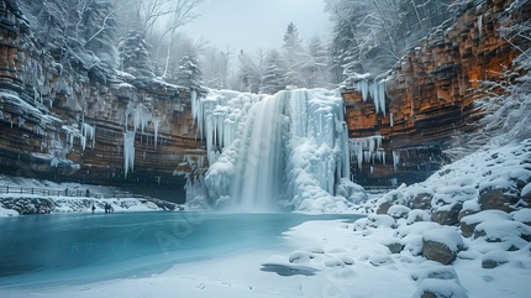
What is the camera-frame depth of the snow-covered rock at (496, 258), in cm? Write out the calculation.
Opposite edges: (481, 265), (508, 254)
Actual size across the view: about 33.9 cm
Size in pixels = sqrt((508 - 481)^2 + (265 - 254)^2) = 29 px
Focal length: about 280 px
Distance = focal length * actual size / size in pixels = 280 * 33.9 / 29 = 327.3 cm
